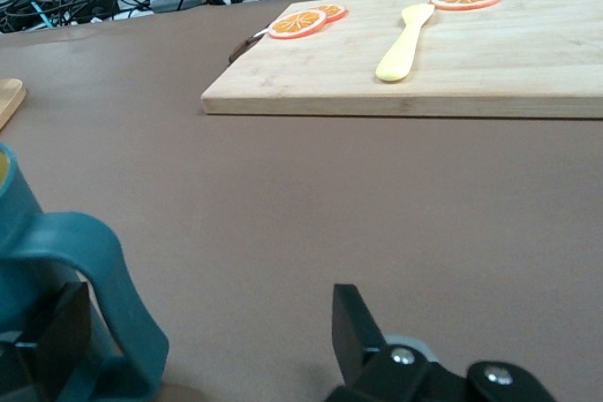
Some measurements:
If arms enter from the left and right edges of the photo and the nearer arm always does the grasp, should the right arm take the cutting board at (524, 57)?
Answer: yes
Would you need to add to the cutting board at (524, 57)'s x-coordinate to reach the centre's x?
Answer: no
